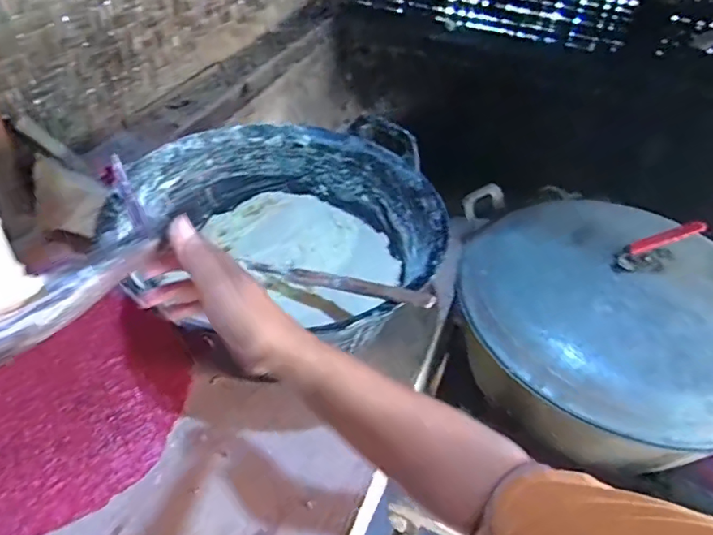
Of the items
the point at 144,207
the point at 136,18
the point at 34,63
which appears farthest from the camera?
the point at 136,18

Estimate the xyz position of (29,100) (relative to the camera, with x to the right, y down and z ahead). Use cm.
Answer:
(-60.8, -31.0, 98.8)

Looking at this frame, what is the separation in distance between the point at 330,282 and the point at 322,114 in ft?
5.005

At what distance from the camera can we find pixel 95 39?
1.083m

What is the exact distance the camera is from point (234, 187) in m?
0.841

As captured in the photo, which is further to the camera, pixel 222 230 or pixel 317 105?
pixel 317 105

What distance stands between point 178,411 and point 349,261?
280 mm

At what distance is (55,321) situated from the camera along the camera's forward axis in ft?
0.881

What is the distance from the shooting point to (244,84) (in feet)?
4.918

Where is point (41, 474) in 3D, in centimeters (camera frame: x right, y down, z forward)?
(-34.6, 22.7, 57.4)

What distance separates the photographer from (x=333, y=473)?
59.5 cm

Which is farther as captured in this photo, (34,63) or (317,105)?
(317,105)

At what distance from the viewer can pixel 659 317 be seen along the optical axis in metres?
0.695

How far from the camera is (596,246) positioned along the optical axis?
2.576ft

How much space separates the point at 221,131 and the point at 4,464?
519mm

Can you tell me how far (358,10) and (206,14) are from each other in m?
0.690

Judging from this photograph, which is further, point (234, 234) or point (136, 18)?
point (136, 18)

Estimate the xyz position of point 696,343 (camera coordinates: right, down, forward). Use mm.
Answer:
(412, 92, 673)

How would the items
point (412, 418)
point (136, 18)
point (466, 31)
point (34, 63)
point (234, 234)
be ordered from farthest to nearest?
1. point (466, 31)
2. point (136, 18)
3. point (34, 63)
4. point (234, 234)
5. point (412, 418)

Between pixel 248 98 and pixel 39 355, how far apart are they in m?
1.031

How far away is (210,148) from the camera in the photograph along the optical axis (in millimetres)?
801

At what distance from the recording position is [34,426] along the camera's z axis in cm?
61.7

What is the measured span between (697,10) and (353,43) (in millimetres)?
1057
